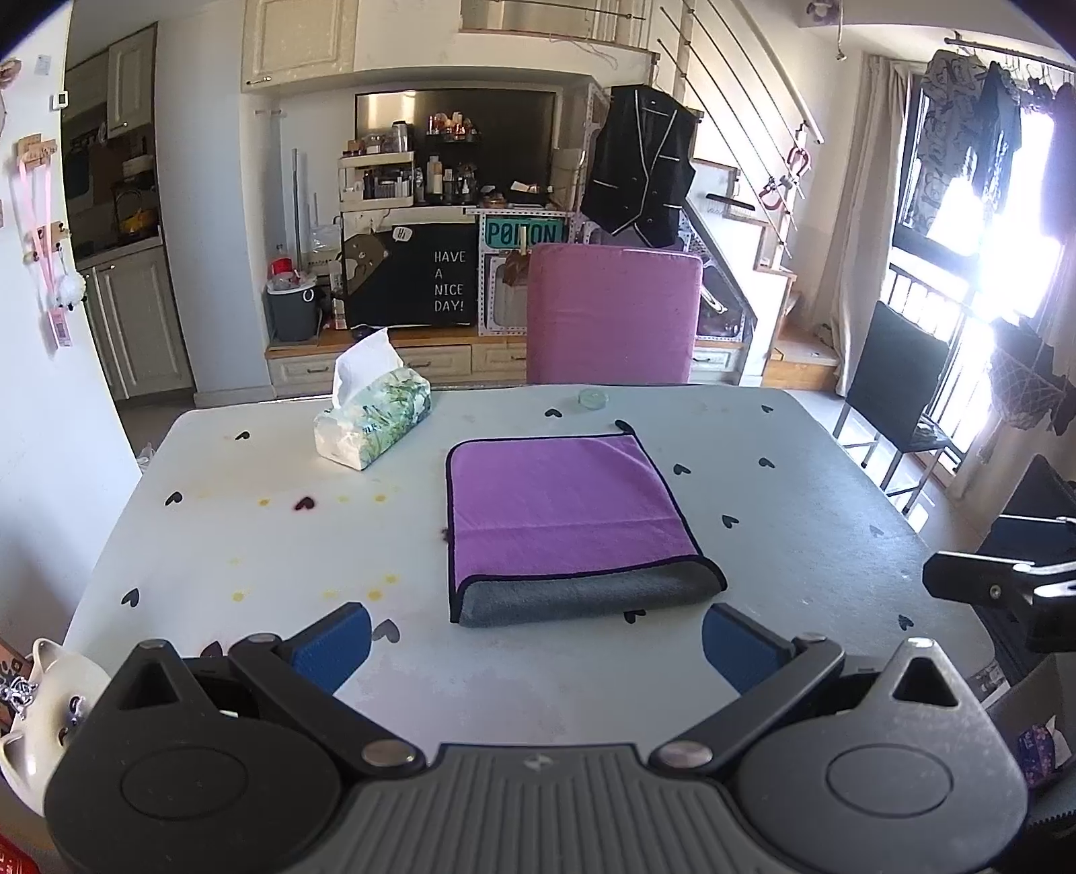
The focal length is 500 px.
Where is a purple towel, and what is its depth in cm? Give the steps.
Pixel: (565, 505)
Endpoints: (445, 537), (687, 522)
Span in pixels = √((687 − 445)² + (537 − 522)²) = 242 px
True span ≈ 29.9 cm
Distance from the camera = focal length × true span ÷ span in pixels = 500 × 29.9 ÷ 242 = 61.8 cm
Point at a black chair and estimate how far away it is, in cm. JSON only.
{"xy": [898, 390], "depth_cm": 149.5}
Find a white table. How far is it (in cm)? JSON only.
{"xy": [270, 538], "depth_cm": 54.6}
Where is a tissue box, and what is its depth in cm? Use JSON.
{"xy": [374, 421], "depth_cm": 64.5}
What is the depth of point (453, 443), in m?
0.722
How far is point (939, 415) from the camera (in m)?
2.137
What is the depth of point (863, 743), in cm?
5.5
